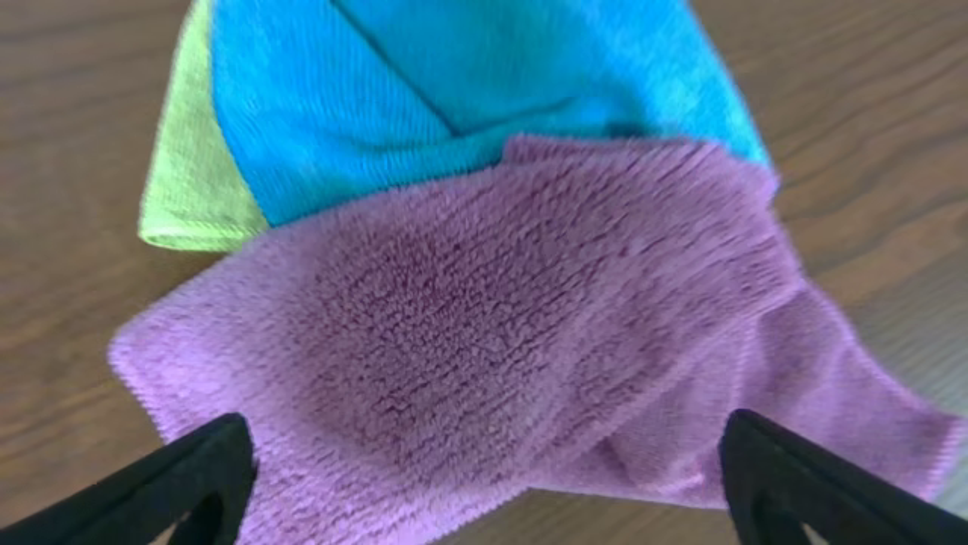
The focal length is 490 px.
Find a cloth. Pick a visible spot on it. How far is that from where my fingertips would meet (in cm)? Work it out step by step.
Where the fingertips would meet: pixel (478, 450), depth ≈ 9.5 cm
Cloth: pixel (378, 93), depth ≈ 14.0 cm
Ahead = object depth - fingertip depth = 14.0 - 9.5 = 4.5 cm
Right of the fingertips ≈ -2.9 cm
Down from the fingertips ≈ -8.5 cm
Straight-line distance = √(ahead² + right² + down²) = √(4.5² + (-2.9)² + (-8.5)²) = 10.0 cm
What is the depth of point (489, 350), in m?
0.13
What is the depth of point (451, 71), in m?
0.14
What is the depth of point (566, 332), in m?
0.14
